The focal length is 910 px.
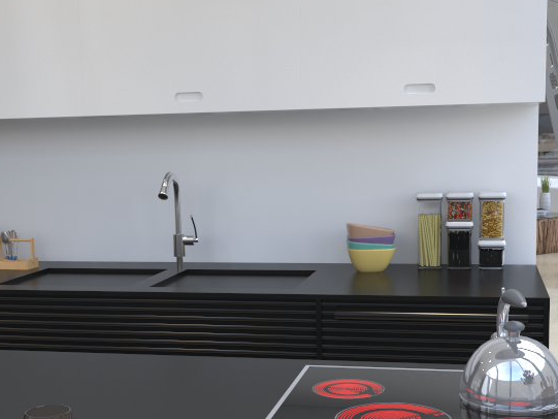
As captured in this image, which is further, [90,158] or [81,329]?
[90,158]

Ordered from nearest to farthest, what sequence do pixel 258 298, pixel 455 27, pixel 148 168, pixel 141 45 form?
1. pixel 258 298
2. pixel 455 27
3. pixel 141 45
4. pixel 148 168

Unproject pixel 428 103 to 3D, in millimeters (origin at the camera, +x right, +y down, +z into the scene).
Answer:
(577, -406, 3576)

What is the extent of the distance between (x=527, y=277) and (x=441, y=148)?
0.70 m

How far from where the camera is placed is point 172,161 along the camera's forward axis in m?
4.18

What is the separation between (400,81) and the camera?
3.59 metres

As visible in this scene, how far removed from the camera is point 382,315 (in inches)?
126

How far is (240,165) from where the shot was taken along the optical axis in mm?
4109

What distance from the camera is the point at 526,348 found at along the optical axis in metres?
1.85

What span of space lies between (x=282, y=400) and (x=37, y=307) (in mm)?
1827

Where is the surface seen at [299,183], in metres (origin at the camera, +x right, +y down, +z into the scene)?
(0.09, -0.11, 4.06)

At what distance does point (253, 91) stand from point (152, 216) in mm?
856

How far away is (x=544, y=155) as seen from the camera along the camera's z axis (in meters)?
13.7

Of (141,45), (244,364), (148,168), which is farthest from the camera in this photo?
(148,168)

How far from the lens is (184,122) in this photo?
415 cm

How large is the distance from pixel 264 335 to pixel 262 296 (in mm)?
146

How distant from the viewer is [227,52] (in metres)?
3.73

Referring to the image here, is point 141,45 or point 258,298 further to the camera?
point 141,45

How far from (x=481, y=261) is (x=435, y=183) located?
0.40m

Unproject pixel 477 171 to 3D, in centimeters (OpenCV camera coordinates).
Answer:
(84, -16, 389)

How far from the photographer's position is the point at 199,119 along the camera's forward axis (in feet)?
13.6

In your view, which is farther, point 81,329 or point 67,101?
point 67,101

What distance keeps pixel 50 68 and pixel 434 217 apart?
1.73 m
